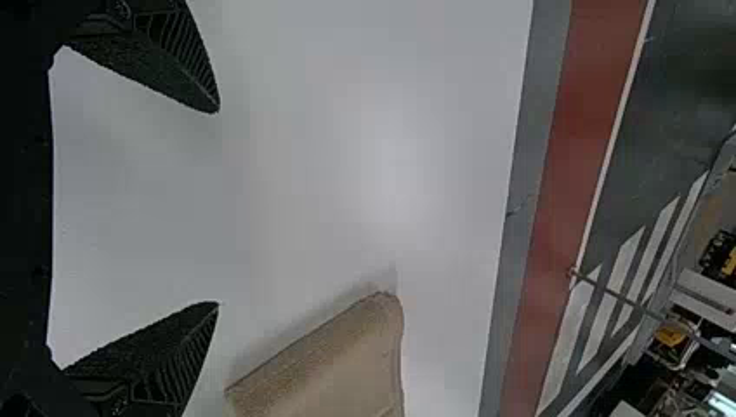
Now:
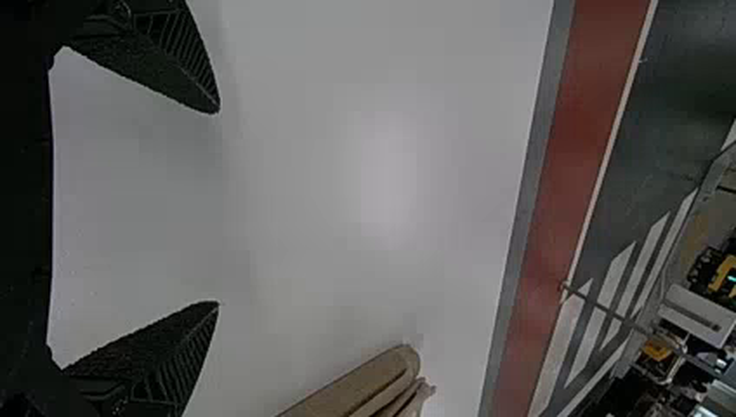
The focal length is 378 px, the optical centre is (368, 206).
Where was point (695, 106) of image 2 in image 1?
[703, 87]
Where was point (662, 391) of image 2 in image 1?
[675, 377]
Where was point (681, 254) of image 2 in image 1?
[692, 238]
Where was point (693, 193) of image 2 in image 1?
[703, 176]
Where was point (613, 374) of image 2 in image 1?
[625, 361]
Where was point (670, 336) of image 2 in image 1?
[683, 321]
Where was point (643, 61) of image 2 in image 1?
[648, 40]
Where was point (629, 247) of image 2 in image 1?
[638, 232]
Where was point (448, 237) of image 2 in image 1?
[439, 210]
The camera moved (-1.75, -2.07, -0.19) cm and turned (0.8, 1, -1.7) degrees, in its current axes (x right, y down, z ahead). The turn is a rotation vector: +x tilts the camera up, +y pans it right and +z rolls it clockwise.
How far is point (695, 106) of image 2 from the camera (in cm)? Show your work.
In image 1: (703, 87)
Lens distortion: small
With the camera's turn undone = (703, 87) rotated by (-0.8, -1, 1.7) degrees = (693, 104)
Parallax in x = 693 - 695 = -2 px, too small to triangulate
Depth by eye: about 346.8 cm
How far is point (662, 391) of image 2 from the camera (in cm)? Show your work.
In image 1: (675, 377)
Lens distortion: small
With the camera's turn undone = (675, 377) rotated by (-0.8, -1, 1.7) degrees = (661, 390)
Parallax in x = 661 - 662 = -1 px, too small to triangulate
Depth by eye: about 682.5 cm
